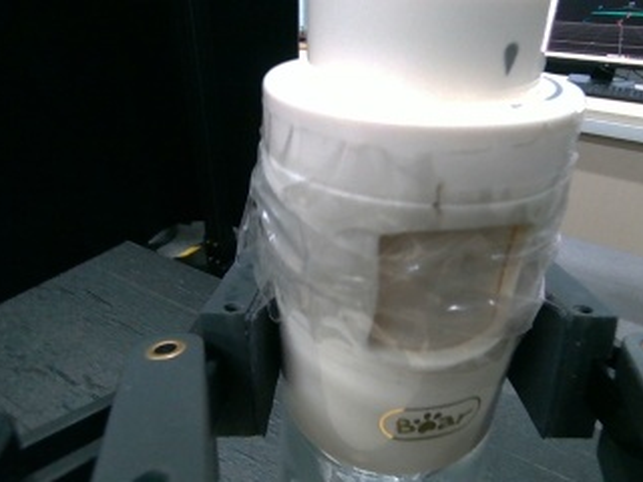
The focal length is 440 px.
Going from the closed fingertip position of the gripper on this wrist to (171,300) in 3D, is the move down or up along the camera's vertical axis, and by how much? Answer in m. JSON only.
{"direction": "down", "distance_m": 0.031}

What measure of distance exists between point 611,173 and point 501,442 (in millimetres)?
1362

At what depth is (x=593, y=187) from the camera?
1.311 metres

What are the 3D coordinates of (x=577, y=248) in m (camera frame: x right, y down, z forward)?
(1.201, 0.033, 1.966)

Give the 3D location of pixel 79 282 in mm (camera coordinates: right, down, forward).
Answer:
(-159, 27, 297)

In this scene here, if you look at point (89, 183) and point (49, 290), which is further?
point (89, 183)

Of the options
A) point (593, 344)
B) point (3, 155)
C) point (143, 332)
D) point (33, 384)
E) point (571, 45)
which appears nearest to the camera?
point (593, 344)

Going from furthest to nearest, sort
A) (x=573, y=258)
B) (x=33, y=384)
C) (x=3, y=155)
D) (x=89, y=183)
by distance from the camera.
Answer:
(x=573, y=258), (x=89, y=183), (x=3, y=155), (x=33, y=384)

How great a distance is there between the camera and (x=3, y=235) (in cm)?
122.1

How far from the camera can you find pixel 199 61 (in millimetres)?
1289

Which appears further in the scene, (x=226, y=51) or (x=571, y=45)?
(x=571, y=45)

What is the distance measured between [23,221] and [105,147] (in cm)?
31.4

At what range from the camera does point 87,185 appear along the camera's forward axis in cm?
138.1

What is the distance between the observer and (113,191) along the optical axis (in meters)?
1.461

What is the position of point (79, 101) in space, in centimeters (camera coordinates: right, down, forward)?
(-68.8, -39.9, 128.4)

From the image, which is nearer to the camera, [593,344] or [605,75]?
[593,344]

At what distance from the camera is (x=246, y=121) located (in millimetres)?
1371

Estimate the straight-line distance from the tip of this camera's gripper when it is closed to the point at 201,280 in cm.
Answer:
21.3

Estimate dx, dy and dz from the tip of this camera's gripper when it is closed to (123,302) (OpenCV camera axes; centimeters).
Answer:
(-13.8, 3.2, 16.7)

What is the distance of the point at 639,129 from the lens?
1.152 metres

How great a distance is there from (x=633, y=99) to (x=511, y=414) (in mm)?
1538

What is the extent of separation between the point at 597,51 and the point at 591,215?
0.618 metres

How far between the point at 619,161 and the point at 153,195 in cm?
153.2

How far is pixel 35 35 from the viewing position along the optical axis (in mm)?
1146

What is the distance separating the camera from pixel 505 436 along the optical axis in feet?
0.649

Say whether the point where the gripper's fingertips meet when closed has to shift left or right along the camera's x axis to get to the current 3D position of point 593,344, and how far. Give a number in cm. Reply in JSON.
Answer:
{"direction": "right", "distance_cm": 3.1}

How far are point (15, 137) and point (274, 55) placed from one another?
0.712m
